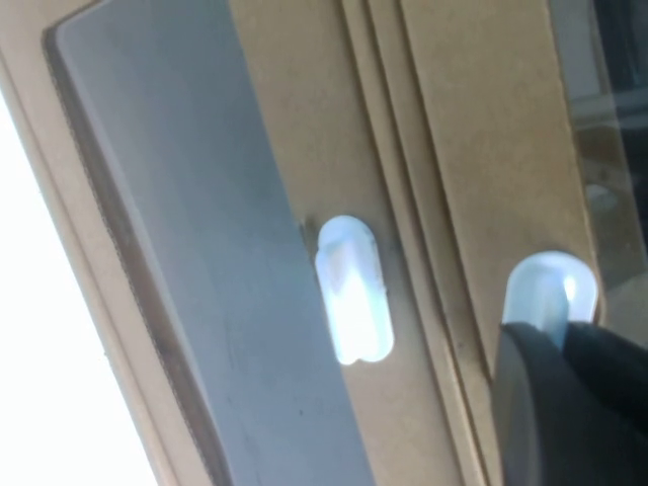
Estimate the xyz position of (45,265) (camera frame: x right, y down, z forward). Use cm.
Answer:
(-9.9, 0.6, 22.6)

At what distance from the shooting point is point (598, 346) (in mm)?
94

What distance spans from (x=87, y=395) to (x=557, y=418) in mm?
221

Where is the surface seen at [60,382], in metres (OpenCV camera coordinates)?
(-0.094, 0.049, 0.228)

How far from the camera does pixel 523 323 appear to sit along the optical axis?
0.355 feet

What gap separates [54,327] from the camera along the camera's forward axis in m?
0.228

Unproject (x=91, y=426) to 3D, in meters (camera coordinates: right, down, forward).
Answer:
(-0.085, 0.068, 0.235)

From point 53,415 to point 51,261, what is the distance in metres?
0.056

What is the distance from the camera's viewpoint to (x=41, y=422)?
0.727 feet

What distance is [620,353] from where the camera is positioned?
3.55 inches

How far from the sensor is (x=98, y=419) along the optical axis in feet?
0.778

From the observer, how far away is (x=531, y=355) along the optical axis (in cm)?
8.5

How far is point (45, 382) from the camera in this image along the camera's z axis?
224 mm

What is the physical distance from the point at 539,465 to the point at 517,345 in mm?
47

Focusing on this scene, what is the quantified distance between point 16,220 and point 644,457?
0.721ft

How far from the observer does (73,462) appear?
22.9 cm

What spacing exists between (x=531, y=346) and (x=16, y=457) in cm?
19.3
